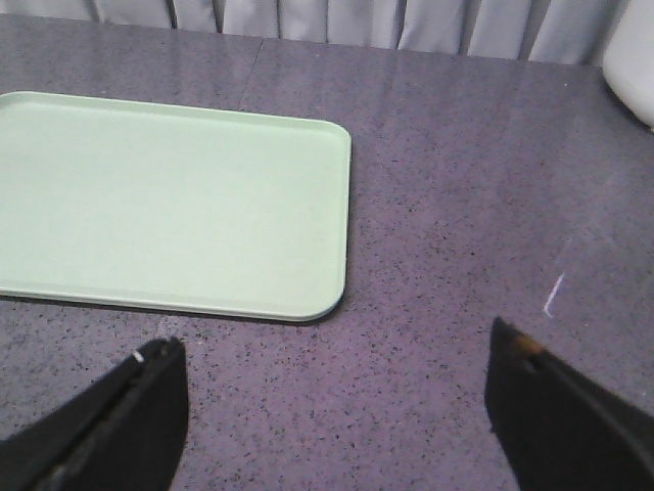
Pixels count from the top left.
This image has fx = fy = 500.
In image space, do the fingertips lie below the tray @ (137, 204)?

yes

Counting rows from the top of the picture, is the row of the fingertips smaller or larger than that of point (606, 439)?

smaller

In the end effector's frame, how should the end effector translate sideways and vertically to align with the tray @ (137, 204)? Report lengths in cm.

left 16.5 cm; down 5.7 cm

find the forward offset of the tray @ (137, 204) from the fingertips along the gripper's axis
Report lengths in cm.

31.5 cm

